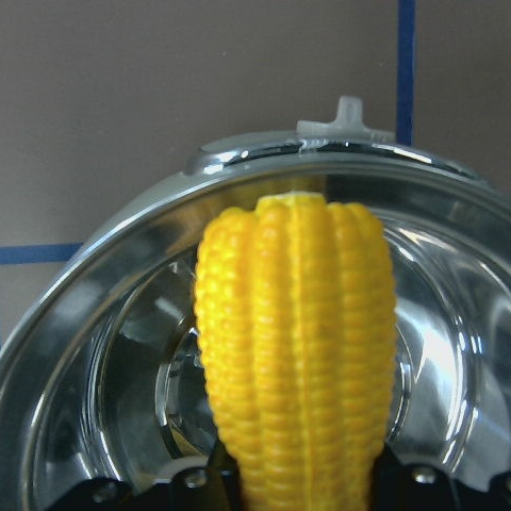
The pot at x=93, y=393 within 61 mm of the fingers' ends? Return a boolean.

false

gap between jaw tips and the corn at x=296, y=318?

66 mm

